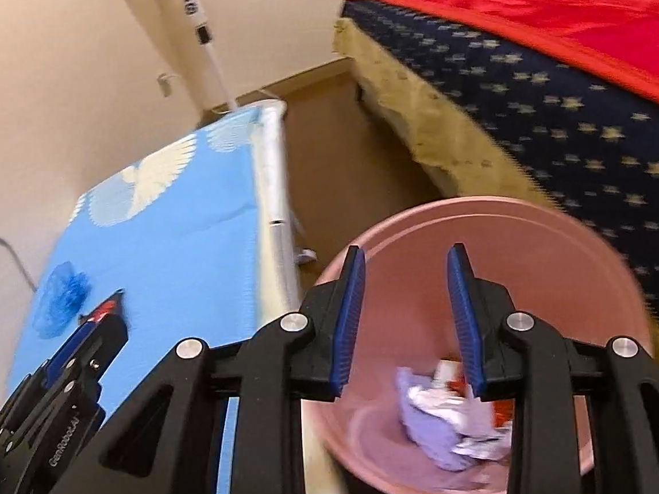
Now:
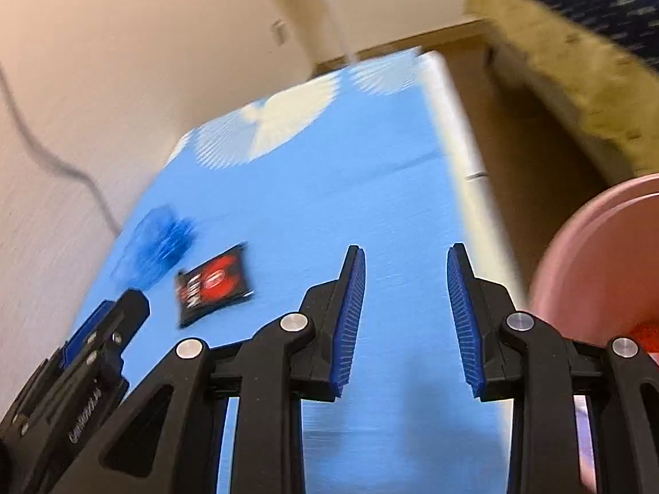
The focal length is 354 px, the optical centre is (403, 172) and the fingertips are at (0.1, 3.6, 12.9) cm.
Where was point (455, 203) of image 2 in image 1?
[257, 247]
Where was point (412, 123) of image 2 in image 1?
[239, 179]
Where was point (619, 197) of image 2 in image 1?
[399, 225]
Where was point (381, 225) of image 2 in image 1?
[210, 268]
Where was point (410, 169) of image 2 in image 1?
[234, 218]
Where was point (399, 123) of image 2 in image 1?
[231, 179]
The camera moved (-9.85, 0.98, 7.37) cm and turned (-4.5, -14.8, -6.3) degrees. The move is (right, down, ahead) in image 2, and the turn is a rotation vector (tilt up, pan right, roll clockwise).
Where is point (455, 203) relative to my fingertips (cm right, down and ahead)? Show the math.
Match in image 1: (257, 247)
Lens distortion: too large to triangulate
Depth ≈ 26.1 cm
Right of the camera = (x - centre x) · depth / focal length = (455 - 403) · 26.1 / 354 = 3.8 cm
Down from the camera = (y - centre y) · depth / focal length = (203 - 172) · 26.1 / 354 = 2.3 cm
From the fingertips = (right, down, depth) - fingertips = (3.8, 2.3, 26.1) - (0.1, 3.6, 12.9) = (3.7, -1.3, 13.2) cm
Would the fingertips close on that exact spot? no
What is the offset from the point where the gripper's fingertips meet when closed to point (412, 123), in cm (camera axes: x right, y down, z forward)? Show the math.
Match in image 1: (239, 179)
Lens distortion: too large to triangulate
Depth ≈ 35.8 cm
Right of the camera = (x - centre x) · depth / focal length = (412 - 403) · 35.8 / 354 = 0.9 cm
Down from the camera = (y - centre y) · depth / focal length = (123 - 172) · 35.8 / 354 = -5.0 cm
From the fingertips = (right, down, depth) - fingertips = (0.9, -5.0, 35.8) - (0.1, 3.6, 12.9) = (0.8, -8.6, 22.9) cm
Would the fingertips close on that exact spot? no
